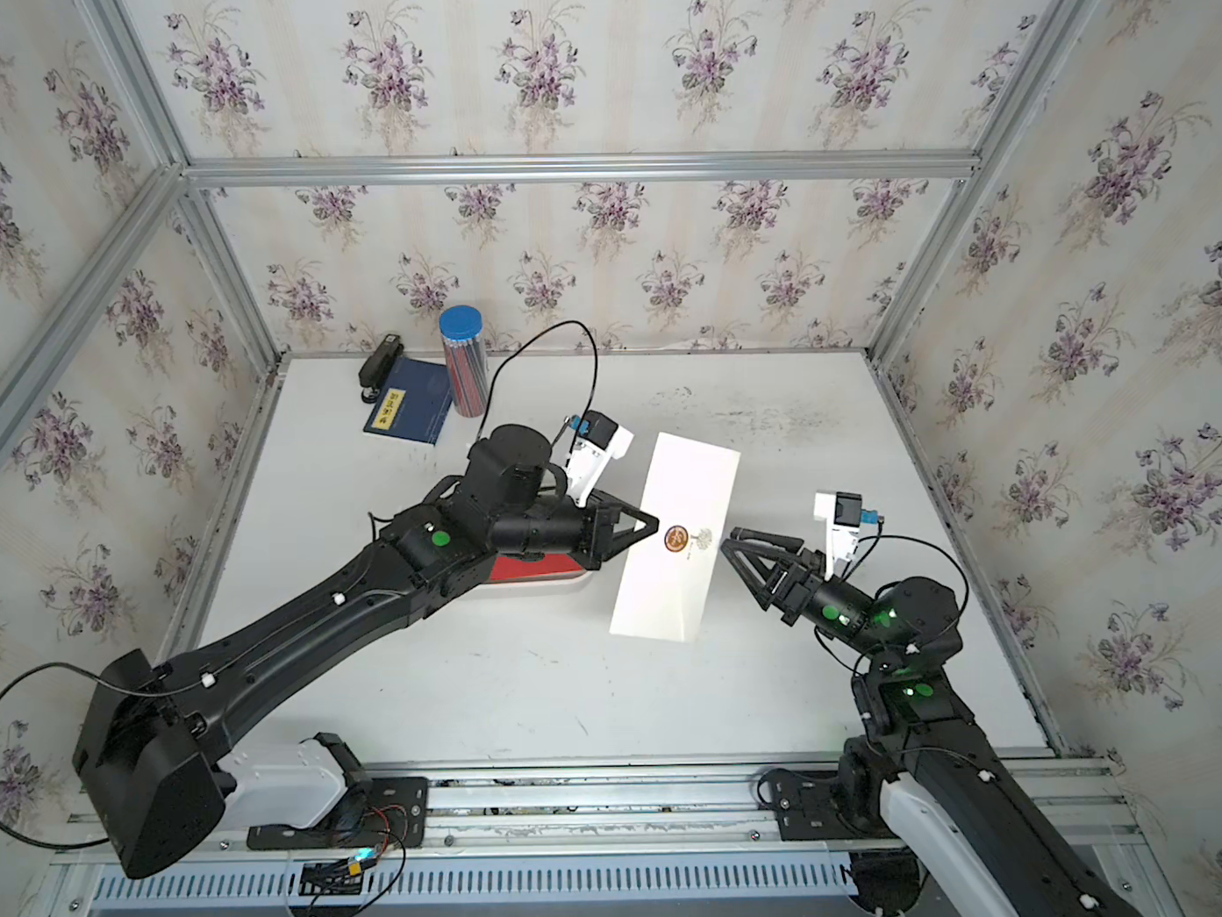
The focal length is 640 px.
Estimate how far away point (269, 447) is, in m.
1.11
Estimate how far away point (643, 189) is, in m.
1.03
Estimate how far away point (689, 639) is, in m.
0.71
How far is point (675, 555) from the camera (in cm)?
69.6
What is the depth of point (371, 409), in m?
1.13
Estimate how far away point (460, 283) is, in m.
1.16
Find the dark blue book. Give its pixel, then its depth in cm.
(416, 397), 115.4 cm
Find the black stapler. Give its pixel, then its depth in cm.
(375, 368), 114.6 cm
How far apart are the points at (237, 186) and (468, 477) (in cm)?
73.9
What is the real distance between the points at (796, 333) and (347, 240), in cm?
85.1
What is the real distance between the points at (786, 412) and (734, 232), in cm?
33.3
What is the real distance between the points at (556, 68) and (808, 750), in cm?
95.7
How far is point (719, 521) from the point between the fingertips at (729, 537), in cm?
4.1
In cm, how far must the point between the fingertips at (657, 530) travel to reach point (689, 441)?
10.1
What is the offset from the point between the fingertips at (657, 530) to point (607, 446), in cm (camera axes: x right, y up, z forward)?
-5.7, 9.2, -4.7
